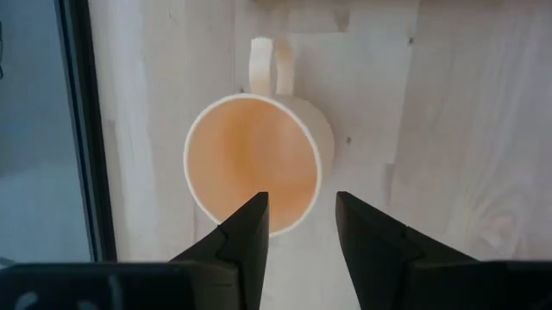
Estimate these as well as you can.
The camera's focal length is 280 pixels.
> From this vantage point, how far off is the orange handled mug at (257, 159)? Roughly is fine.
0.26 m
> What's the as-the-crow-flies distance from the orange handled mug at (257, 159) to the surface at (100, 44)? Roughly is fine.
0.21 m
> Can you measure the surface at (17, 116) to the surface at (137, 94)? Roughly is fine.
0.21 m
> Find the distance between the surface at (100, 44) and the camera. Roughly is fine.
0.29 m
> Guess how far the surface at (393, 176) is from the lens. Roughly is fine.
0.23 m
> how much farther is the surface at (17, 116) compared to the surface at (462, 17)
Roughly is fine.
0.17 m
